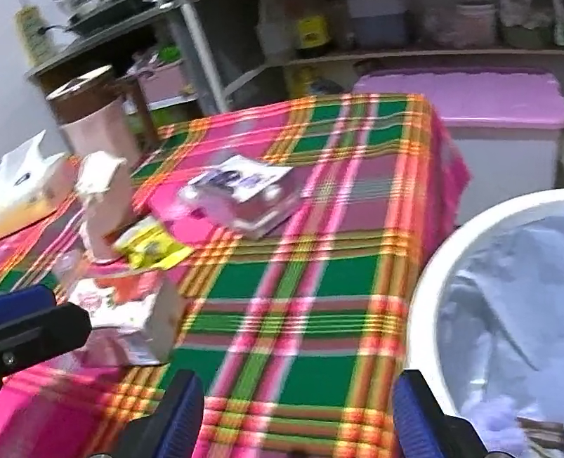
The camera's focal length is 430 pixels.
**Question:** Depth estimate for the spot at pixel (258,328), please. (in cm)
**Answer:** 24.8 cm.

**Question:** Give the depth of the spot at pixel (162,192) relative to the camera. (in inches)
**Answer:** 17.5 in.

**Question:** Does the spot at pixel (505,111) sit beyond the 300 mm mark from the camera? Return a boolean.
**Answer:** True

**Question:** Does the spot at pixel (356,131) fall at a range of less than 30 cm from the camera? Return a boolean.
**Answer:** False

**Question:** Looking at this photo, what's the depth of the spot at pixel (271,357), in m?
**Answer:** 0.227 m.

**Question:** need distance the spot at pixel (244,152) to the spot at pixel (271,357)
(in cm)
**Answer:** 28.3 cm.

